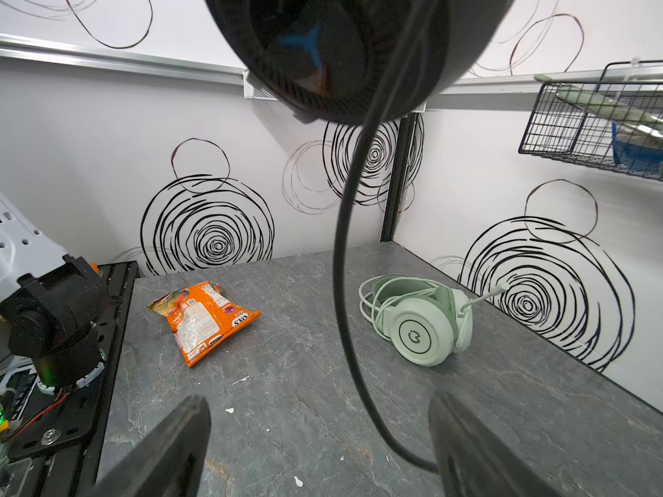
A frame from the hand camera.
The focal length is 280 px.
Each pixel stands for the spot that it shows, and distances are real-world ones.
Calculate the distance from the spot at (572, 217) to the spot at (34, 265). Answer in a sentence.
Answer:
The spot at (572, 217) and the spot at (34, 265) are 0.820 meters apart.
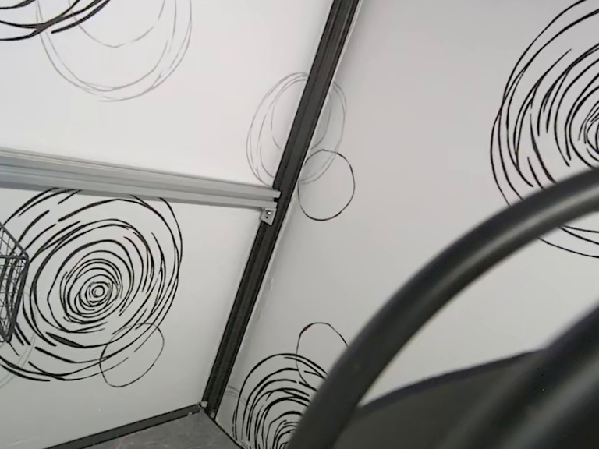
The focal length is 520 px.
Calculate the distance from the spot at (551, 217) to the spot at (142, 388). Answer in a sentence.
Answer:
The spot at (551, 217) and the spot at (142, 388) are 0.922 meters apart.
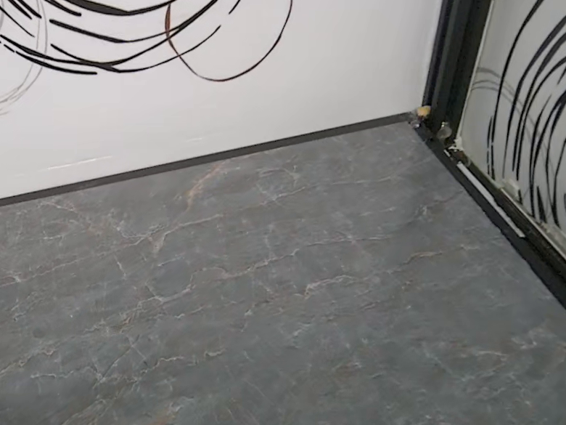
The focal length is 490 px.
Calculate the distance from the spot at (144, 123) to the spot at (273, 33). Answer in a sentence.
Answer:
The spot at (144, 123) and the spot at (273, 33) are 0.158 meters apart.
